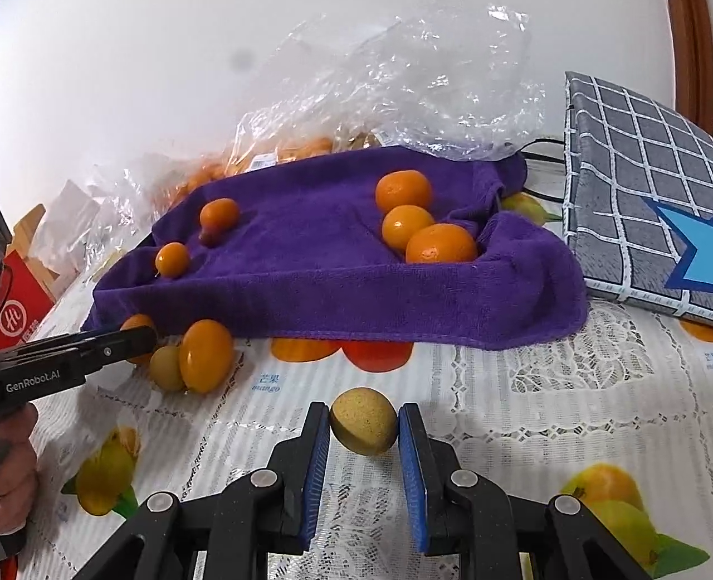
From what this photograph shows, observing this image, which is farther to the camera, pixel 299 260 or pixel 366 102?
pixel 366 102

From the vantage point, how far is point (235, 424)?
15.7 centimetres

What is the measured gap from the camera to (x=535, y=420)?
122mm

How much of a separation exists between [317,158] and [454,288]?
0.251 metres

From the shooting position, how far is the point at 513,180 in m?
0.266

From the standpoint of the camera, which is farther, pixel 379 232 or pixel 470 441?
pixel 379 232

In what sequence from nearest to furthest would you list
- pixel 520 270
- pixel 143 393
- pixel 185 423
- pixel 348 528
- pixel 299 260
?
1. pixel 348 528
2. pixel 520 270
3. pixel 185 423
4. pixel 143 393
5. pixel 299 260

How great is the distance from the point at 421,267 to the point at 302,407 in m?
0.088

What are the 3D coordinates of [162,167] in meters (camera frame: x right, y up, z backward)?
(-0.293, 0.194, -0.441)

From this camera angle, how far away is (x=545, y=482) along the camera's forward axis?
10.0 cm

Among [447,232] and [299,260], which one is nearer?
[447,232]

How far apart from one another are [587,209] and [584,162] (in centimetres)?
4.9

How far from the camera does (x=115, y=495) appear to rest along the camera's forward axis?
129 millimetres

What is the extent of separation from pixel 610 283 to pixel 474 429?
0.359 feet

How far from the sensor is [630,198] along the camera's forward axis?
19.8 cm

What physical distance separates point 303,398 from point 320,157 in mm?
265

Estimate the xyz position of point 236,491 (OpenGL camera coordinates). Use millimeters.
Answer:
(-28, -45, -65)

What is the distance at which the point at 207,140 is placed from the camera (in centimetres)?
53.9

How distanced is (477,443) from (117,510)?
0.186 meters

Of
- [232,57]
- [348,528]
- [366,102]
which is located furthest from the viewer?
[232,57]

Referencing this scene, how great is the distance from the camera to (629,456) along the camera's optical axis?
94 mm

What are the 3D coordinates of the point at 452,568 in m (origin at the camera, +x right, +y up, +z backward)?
(0.033, -0.094, -0.085)

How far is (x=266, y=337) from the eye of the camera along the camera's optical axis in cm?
20.2
